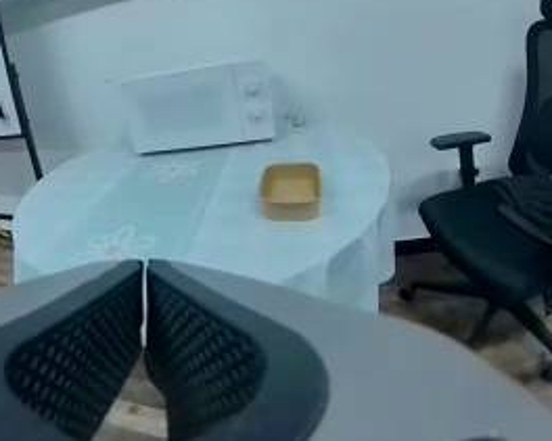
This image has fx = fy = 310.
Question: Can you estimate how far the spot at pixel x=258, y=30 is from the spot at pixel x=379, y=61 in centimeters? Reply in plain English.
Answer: The spot at pixel x=379, y=61 and the spot at pixel x=258, y=30 sit about 49.3 cm from each other.

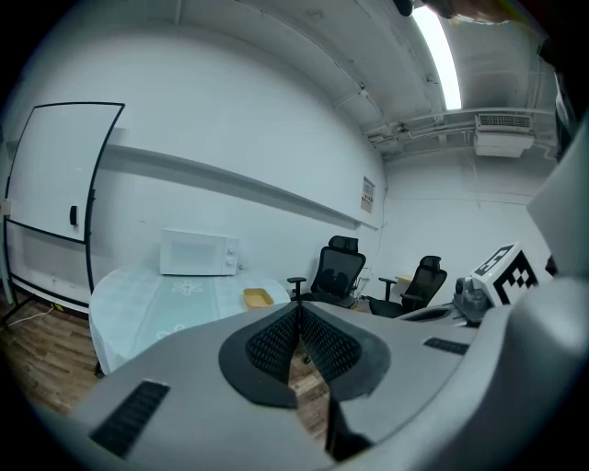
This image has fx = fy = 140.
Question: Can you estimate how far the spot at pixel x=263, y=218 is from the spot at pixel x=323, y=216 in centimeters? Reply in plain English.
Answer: The spot at pixel x=323, y=216 and the spot at pixel x=263, y=218 sit about 84.0 cm from each other.

